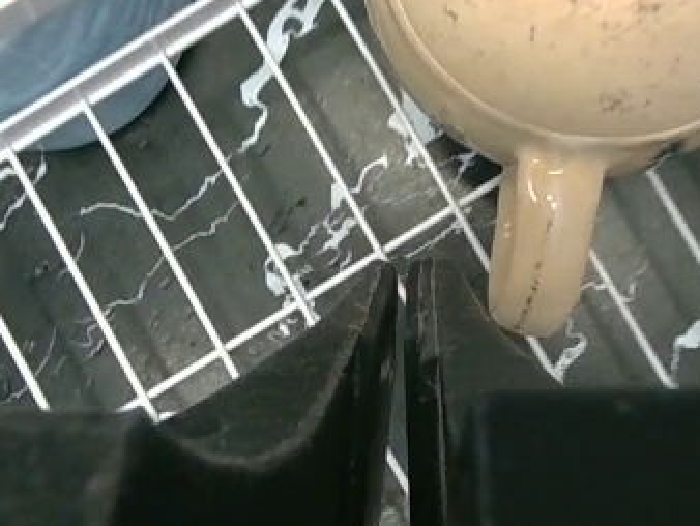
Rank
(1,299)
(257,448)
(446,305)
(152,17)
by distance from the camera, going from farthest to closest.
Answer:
(1,299)
(152,17)
(446,305)
(257,448)

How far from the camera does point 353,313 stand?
115 mm

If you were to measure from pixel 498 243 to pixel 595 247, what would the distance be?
10.4 cm

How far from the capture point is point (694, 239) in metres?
0.266

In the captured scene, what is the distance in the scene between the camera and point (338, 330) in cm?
10.8

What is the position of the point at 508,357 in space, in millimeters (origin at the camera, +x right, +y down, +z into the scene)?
(19, 11, 95)

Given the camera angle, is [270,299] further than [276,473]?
Yes

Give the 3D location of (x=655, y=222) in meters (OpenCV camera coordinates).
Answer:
(0.104, -0.013, 0.267)

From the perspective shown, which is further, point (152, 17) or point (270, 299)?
point (270, 299)

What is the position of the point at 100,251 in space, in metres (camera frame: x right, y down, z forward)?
(-0.085, -0.005, 0.293)

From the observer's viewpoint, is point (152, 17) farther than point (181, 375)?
No

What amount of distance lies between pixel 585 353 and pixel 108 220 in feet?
0.556

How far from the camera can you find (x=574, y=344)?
0.896 ft

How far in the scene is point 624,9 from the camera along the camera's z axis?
138mm

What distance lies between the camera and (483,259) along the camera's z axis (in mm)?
275

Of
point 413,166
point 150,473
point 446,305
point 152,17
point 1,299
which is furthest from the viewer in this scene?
point 1,299

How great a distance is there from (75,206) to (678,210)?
8.16 inches

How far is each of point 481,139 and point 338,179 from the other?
11.0 centimetres

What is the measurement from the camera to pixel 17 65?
215 mm

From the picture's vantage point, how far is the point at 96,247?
29.3 cm

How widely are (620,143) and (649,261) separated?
0.124m

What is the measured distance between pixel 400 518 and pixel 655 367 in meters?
0.100

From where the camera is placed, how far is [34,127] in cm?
24.4
